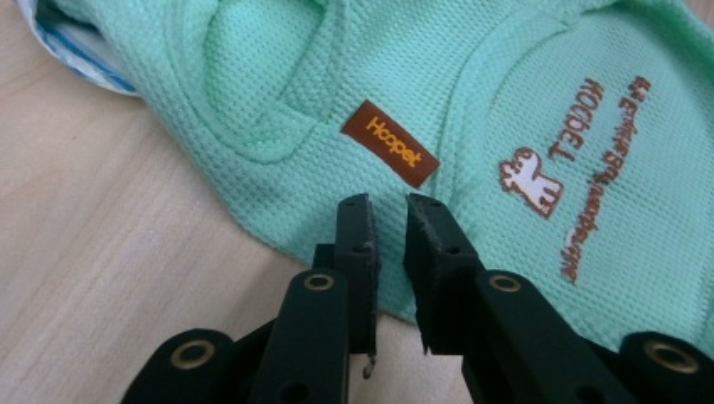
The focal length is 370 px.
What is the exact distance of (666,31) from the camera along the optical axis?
158 mm

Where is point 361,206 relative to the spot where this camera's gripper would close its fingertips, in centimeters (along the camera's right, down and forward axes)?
(-0.9, -0.6, -2.3)

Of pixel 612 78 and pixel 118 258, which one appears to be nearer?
pixel 118 258

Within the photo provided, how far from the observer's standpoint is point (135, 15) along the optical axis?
0.090 m

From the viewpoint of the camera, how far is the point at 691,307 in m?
0.127

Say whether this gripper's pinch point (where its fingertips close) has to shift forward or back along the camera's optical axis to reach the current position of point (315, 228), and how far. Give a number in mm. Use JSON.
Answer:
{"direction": "back", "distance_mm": 19}

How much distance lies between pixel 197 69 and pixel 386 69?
0.176 ft

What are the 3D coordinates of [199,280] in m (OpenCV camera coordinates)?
(-0.045, 0.022, 0.105)

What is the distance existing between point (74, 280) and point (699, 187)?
21.4 cm

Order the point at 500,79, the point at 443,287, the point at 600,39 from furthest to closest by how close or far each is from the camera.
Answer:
1. the point at 600,39
2. the point at 500,79
3. the point at 443,287

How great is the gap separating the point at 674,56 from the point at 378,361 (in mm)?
178

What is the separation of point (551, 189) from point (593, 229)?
20mm

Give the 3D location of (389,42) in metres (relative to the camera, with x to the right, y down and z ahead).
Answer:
(0.010, -0.050, 0.115)

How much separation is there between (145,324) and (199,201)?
0.121ft

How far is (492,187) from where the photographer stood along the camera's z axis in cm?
10.9

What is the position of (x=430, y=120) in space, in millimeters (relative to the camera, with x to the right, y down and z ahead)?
(22, -25, 109)

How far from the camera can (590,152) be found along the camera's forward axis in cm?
13.5

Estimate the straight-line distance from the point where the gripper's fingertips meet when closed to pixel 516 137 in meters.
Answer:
0.052

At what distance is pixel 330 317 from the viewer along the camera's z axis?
60 millimetres

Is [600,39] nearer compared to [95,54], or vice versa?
[95,54]

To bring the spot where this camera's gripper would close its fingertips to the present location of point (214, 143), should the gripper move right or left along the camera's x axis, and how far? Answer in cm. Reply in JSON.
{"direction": "left", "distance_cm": 4.6}

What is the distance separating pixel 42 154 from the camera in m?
0.108

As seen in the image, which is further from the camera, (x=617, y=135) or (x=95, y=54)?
(x=617, y=135)

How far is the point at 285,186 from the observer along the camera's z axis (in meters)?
0.096

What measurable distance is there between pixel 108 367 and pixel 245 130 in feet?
0.236

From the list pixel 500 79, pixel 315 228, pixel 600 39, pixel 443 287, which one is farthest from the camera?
pixel 600 39

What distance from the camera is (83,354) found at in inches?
3.75
